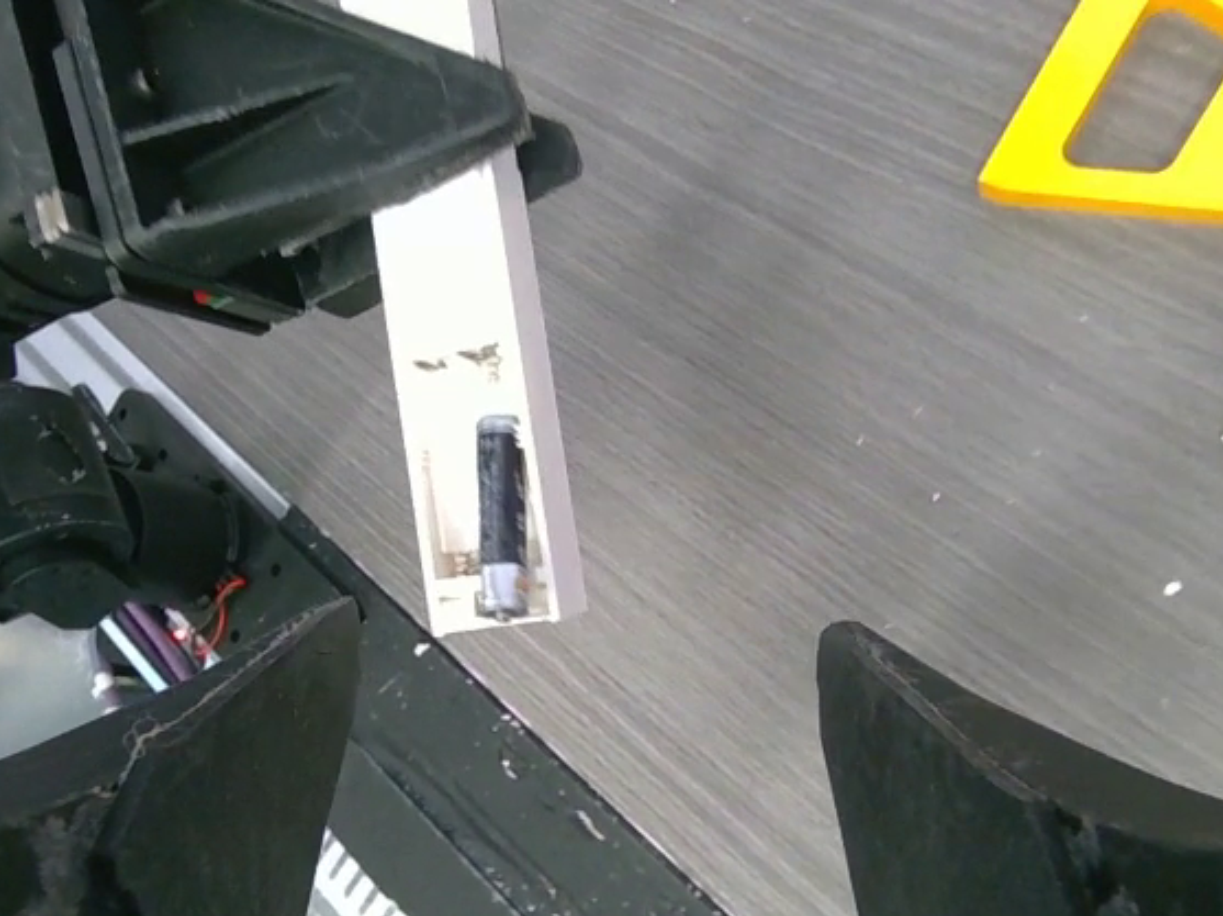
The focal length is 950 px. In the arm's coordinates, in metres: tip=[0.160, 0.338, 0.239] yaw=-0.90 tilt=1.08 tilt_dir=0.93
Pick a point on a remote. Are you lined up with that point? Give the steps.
Remote: pixel (466, 308)
Spot straight below the gripper: (857, 652)
Offset right in the image ≈ -0.041 m
Offset up in the image ≈ 0.069 m
Image right, in the arm's axes = (cos(yaw), sin(yaw)) = (cos(-0.90), sin(-0.90)) = (0.622, -0.783)
Image up, in the arm's axes = (-sin(yaw), cos(yaw)) = (0.783, 0.622)
Move = offset right × image right + offset up × image up = -0.041 × (0.622, -0.783) + 0.069 × (0.783, 0.622) = (0.029, 0.075) m
Target = tip + move = (0.160, 0.338) + (0.029, 0.075) = (0.189, 0.413) m
Distance to move = √(0.029² + 0.075²) = 0.080 m
Lined up (within 0.02 m)? 0.080 ≥ 0.02, so no
